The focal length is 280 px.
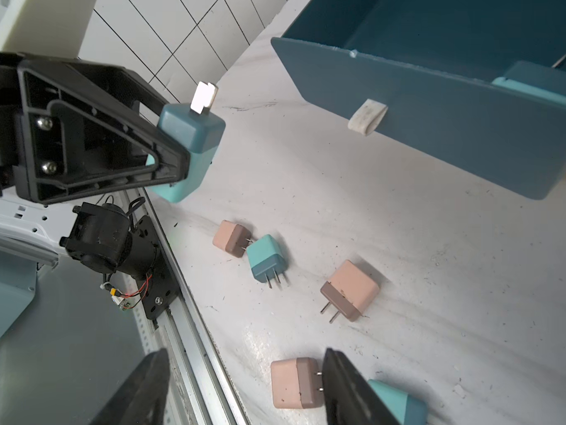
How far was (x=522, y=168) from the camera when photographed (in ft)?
0.48

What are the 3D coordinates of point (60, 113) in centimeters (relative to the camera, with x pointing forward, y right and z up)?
(12.4, -11.1, 4.6)

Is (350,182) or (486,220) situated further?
(350,182)

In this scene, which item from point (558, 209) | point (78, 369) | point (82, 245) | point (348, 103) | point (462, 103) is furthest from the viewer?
point (78, 369)

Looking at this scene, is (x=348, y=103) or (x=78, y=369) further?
(x=78, y=369)

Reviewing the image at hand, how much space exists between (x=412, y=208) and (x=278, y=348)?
21.8cm

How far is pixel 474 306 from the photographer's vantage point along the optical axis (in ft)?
0.93

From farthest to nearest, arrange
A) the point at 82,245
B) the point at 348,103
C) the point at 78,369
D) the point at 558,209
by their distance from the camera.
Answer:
the point at 78,369 > the point at 82,245 > the point at 558,209 > the point at 348,103

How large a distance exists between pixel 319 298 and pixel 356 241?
79 millimetres

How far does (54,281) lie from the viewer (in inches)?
24.00

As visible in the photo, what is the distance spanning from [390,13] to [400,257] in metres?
0.22

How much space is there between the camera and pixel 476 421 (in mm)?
250

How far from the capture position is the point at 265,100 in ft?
1.79

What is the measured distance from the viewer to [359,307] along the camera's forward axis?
29.8cm

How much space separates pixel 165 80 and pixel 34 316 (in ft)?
1.99

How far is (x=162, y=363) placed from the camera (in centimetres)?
8.5

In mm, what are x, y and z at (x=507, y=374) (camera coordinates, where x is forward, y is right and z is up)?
(255, 179, -122)

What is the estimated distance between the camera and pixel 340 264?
0.35 meters

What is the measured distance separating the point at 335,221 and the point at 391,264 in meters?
0.08

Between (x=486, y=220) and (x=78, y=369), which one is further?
(x=78, y=369)

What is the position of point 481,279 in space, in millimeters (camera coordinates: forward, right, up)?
(289, 182, -58)

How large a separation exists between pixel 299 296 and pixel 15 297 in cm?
70.7

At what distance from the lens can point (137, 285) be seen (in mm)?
473
